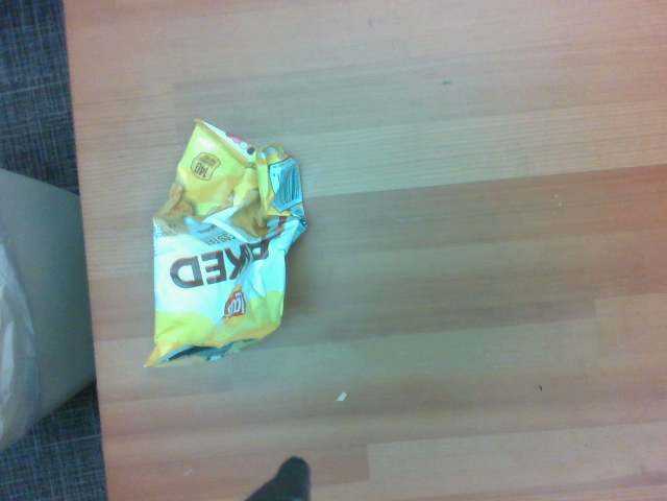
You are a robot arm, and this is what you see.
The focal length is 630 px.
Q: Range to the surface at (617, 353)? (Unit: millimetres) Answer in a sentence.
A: The z-distance from the camera to the surface at (617, 353) is 431 millimetres.
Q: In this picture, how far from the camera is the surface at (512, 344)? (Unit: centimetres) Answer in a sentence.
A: The distance from the camera to the surface at (512, 344) is 43.1 centimetres.
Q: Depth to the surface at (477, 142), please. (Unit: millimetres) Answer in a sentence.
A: The estimated depth of the surface at (477, 142) from the camera is 426 millimetres.
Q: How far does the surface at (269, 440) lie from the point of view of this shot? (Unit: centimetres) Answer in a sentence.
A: The distance between the lens and the surface at (269, 440) is 43.4 centimetres.
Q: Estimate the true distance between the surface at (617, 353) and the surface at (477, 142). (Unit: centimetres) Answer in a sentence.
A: distance from the surface at (617, 353) to the surface at (477, 142) is roughly 17.1 centimetres
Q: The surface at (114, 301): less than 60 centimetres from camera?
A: yes
